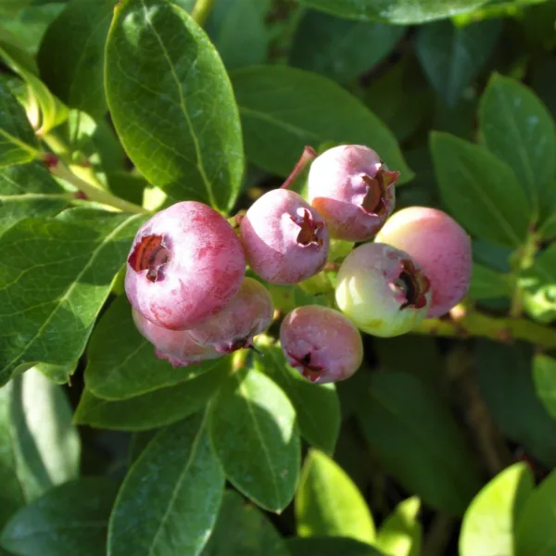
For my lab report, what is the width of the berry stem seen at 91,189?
2 millimetres

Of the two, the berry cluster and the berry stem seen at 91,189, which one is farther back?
The berry stem

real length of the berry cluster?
37 millimetres

